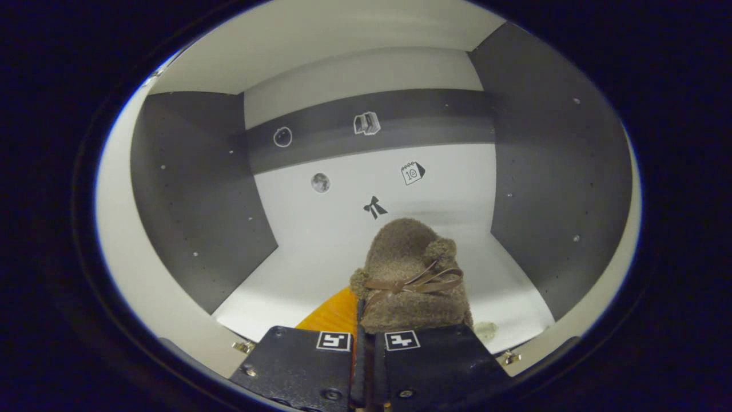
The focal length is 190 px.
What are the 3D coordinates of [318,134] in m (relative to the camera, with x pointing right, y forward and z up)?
(-0.091, 0.302, 0.160)

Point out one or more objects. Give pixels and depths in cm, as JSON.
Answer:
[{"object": "calendar sticker", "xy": [412, 172], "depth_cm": 30.9}, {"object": "square black-and-white marker tag", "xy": [334, 341], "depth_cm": 5.9}]

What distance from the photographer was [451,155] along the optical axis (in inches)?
11.28

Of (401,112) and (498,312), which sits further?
(401,112)

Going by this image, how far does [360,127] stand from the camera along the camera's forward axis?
0.291 m

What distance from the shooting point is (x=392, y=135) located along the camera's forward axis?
290mm

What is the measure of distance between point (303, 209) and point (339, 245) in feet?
0.382

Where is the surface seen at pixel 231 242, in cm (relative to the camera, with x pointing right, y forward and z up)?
(-24.5, 25.5, -6.5)

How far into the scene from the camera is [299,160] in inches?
12.73

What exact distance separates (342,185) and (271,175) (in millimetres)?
157

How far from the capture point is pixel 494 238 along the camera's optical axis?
30.6cm

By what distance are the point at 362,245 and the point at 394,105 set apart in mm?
314

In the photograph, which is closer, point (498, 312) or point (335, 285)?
point (498, 312)

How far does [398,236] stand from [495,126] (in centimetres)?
30.3

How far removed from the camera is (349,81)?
0.255 m

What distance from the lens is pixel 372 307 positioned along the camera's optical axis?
0.092 m

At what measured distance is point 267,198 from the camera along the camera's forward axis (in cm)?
35.7
